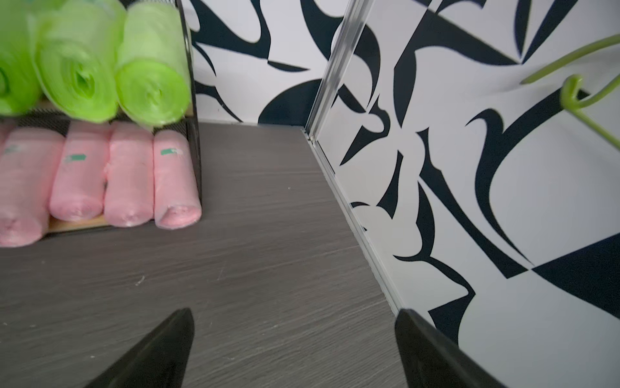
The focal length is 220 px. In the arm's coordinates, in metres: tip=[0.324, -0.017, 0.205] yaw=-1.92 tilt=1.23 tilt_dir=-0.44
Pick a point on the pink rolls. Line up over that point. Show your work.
Pink rolls: pixel (127, 175)
Going straight down, the gripper lands at: (254, 375)
Error right in the image ~ -0.190 m
Error up in the image ~ 0.172 m
Image right, in the arm's axes = (cos(yaw), sin(yaw)) = (cos(-1.92), sin(-1.92)) = (-0.342, -0.940)
Image up, in the arm's axes = (-sin(yaw), cos(yaw)) = (0.940, -0.342)
Move = error right * image right + error up * image up = -0.190 * (-0.342, -0.940) + 0.172 * (0.940, -0.342) = (0.227, 0.120) m
Goal = tip + move = (0.324, -0.017) + (0.227, 0.120) = (0.551, 0.103) m
Distance to move = sqrt(0.227**2 + 0.120**2) = 0.257 m
Already lined up (within 0.02 m)? 0.257 >= 0.02, so no
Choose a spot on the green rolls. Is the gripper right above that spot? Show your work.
Green rolls: pixel (84, 84)
Going straight down, the gripper lands at: (254, 375)
Error right in the image ~ -0.159 m
Error up in the image ~ 0.128 m
Image right, in the arm's axes = (cos(yaw), sin(yaw)) = (cos(-1.92), sin(-1.92)) = (-0.342, -0.940)
Image up, in the arm's axes = (-sin(yaw), cos(yaw)) = (0.940, -0.342)
Move = error right * image right + error up * image up = -0.159 * (-0.342, -0.940) + 0.128 * (0.940, -0.342) = (0.175, 0.106) m
Goal = tip + move = (0.324, -0.017) + (0.175, 0.106) = (0.499, 0.089) m
Distance to move = sqrt(0.175**2 + 0.106**2) = 0.205 m
Lined up (within 0.02 m)? 0.205 >= 0.02, so no
